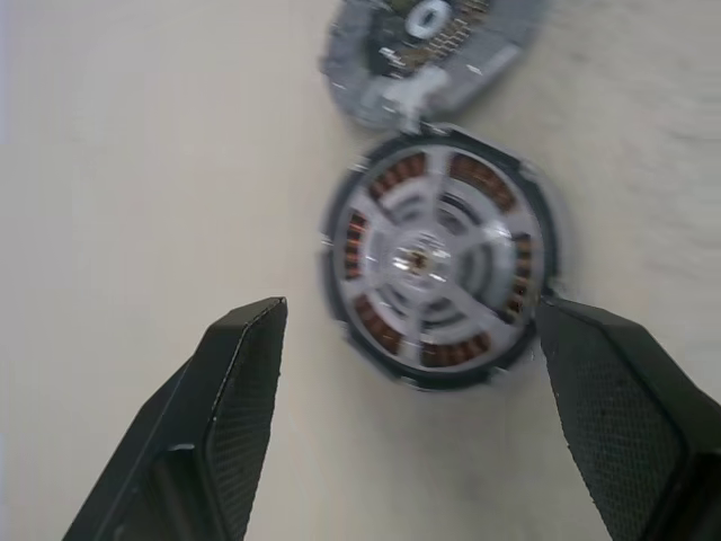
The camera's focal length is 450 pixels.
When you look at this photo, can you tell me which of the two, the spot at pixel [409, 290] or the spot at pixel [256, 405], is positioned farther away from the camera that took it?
spot at pixel [409, 290]
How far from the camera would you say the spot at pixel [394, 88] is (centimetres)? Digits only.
15.3
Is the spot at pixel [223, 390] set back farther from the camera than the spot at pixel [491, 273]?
No
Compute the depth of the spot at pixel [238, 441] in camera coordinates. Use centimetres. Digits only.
6.9
